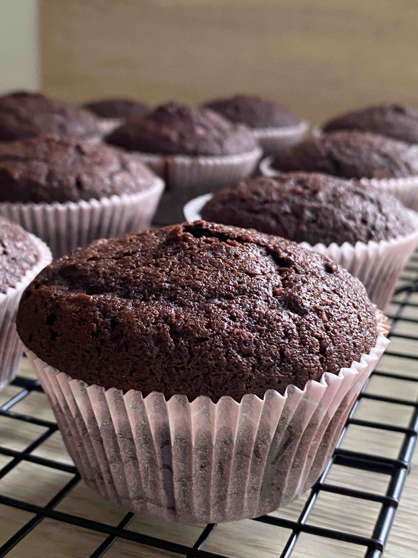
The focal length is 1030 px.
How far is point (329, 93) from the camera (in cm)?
57.7
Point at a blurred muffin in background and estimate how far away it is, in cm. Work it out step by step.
Pixel: (188, 152)
Edges: (106, 139), (256, 162)
Size in the image = sqrt((256 - 106)^2 + (162 - 139)^2) = 152 px
Actual size: about 6.2 cm
Distance = focal length * actual size / size in the image = 1030 * 6.2 / 152 = 42.0 cm
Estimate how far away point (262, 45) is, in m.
0.583
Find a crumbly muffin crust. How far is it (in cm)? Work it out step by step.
Pixel: (198, 313)
Edges: (19, 310), (373, 316)
Size in the image = sqrt((373 - 19)^2 + (316 - 310)^2) = 354 px
Actual size: about 7.4 cm
Distance = focal length * actual size / size in the image = 1030 * 7.4 / 354 = 21.5 cm
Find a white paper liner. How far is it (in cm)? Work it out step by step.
Pixel: (205, 441)
Edges: (68, 449), (339, 433)
Size in the image = sqrt((339 - 68)^2 + (449 - 433)^2) = 271 px
Actual size: about 5.6 cm
Distance = focal length * actual size / size in the image = 1030 * 5.6 / 271 = 21.3 cm
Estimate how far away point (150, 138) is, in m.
0.415
